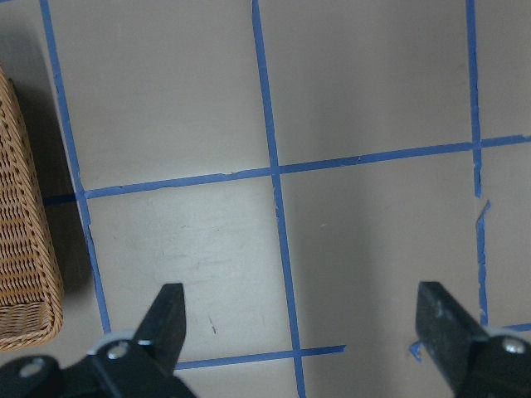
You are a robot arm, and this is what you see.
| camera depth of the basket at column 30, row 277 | 467mm |
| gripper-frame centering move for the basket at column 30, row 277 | left: 310mm / down: 119mm |
